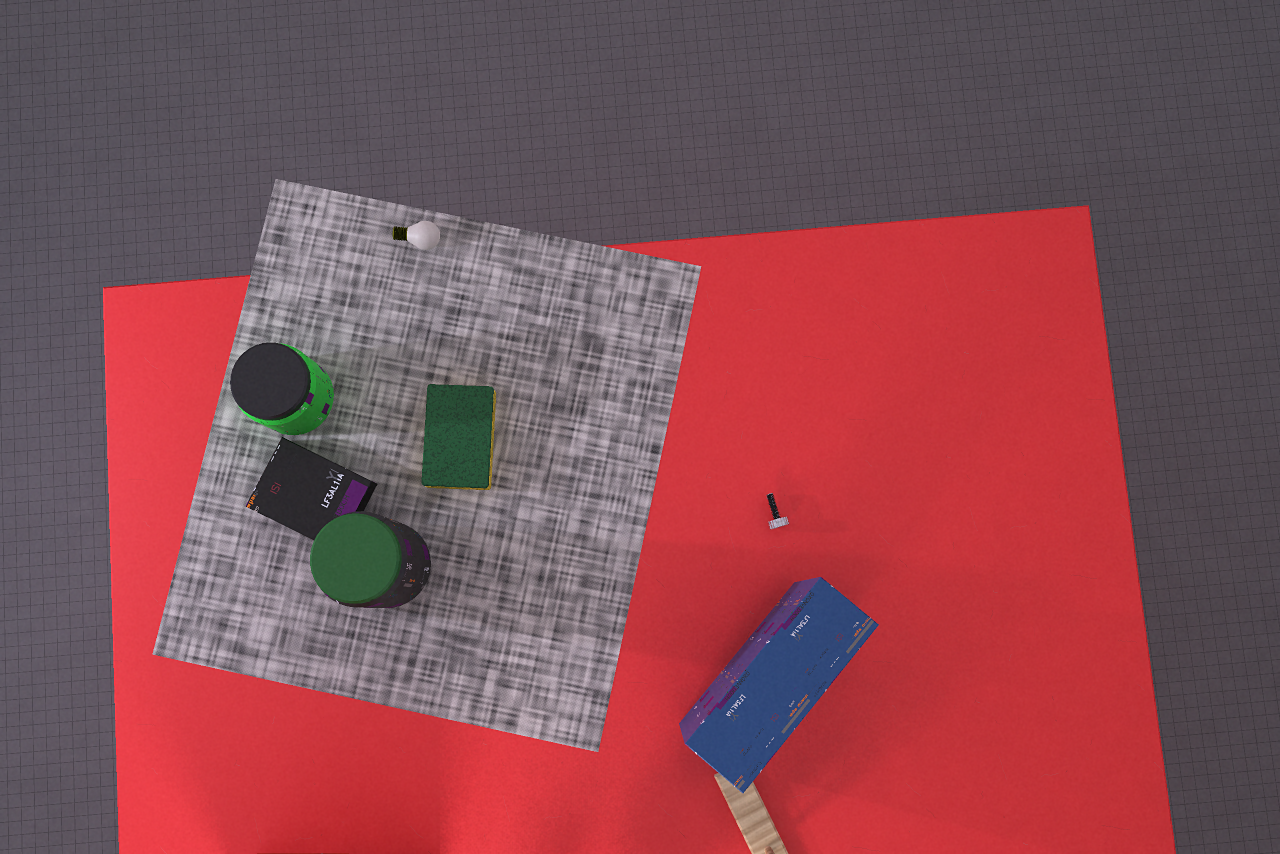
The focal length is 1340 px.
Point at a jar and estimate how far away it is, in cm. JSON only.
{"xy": [369, 561], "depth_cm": 111.6}
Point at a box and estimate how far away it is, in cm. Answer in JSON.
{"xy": [775, 680], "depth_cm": 105.5}
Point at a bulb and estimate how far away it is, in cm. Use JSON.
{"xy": [419, 234], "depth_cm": 128.3}
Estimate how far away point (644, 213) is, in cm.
213.8
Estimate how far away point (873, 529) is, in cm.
126.9
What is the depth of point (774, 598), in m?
1.261
